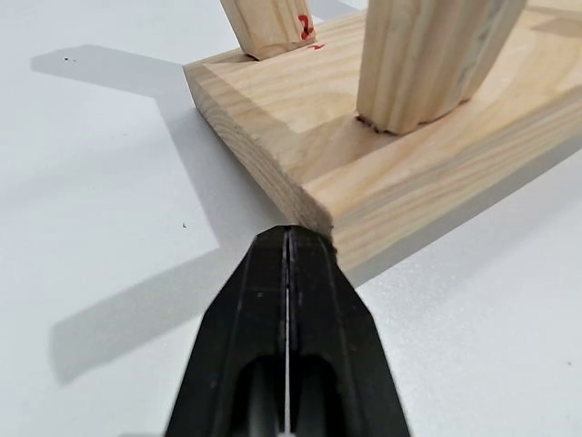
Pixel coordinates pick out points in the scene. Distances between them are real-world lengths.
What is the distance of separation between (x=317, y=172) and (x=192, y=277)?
0.223 feet

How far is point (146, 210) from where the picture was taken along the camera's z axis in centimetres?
13.1

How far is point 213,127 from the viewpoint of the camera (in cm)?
16.7

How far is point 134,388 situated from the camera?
0.09 meters

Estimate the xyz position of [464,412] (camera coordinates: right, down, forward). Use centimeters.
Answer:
(5.9, 6.3, 9.3)

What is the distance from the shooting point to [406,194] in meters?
0.08

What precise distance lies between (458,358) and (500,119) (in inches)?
3.34

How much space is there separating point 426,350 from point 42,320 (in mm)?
143

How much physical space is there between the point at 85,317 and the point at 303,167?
0.321 feet

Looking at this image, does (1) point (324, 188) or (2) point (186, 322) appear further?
(2) point (186, 322)

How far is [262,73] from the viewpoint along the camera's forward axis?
14.7cm

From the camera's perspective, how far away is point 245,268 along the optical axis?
68 millimetres

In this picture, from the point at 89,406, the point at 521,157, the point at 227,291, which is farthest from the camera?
the point at 521,157

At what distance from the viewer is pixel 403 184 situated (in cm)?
8.1

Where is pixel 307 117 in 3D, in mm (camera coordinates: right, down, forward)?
(7, -43, 110)

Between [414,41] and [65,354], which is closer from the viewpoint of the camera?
[414,41]

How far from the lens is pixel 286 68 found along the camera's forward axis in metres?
0.14

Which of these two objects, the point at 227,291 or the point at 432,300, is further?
the point at 432,300

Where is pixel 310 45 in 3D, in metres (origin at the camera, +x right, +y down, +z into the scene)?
(0.012, -0.104, 0.159)

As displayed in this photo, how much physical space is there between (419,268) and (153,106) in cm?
18.1

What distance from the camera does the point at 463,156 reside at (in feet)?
0.28

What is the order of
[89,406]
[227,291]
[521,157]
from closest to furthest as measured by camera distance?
[227,291], [89,406], [521,157]

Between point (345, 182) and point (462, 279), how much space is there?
0.254 feet
